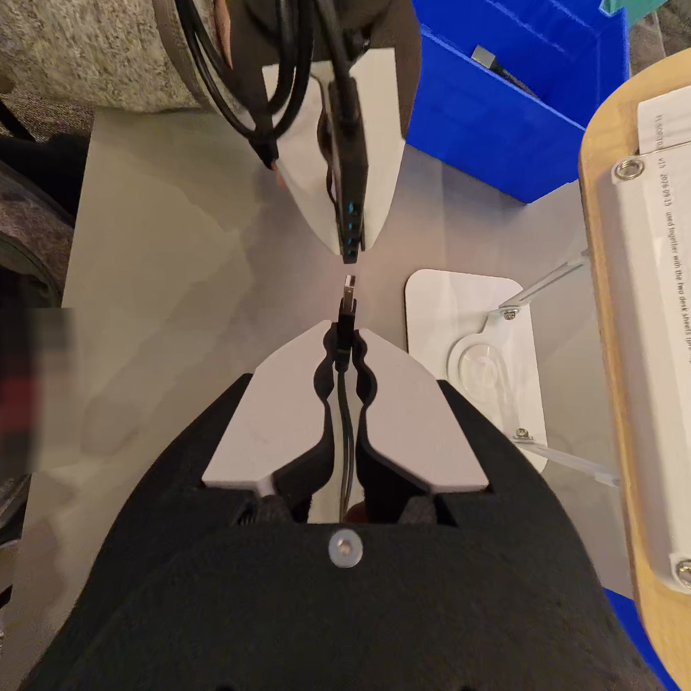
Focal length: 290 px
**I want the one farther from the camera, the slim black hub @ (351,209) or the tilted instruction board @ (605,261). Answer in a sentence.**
Comparing the slim black hub @ (351,209) with the tilted instruction board @ (605,261), the object at greater depth is the tilted instruction board.

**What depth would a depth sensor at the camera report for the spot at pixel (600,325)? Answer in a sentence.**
In this image, the depth of the spot at pixel (600,325) is roughly 16.8 cm.

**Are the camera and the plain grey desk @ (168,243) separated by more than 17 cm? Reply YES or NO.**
YES

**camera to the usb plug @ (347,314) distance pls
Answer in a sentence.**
From the lens, the usb plug @ (347,314) is about 13.1 cm away.

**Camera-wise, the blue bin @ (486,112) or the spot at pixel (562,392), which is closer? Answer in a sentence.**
When the blue bin @ (486,112) and the spot at pixel (562,392) are compared by distance to the camera, the closer is the blue bin @ (486,112).

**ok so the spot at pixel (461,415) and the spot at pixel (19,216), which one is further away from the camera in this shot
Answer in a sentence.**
Out of the spot at pixel (461,415) and the spot at pixel (19,216), the one further from the camera is the spot at pixel (19,216).

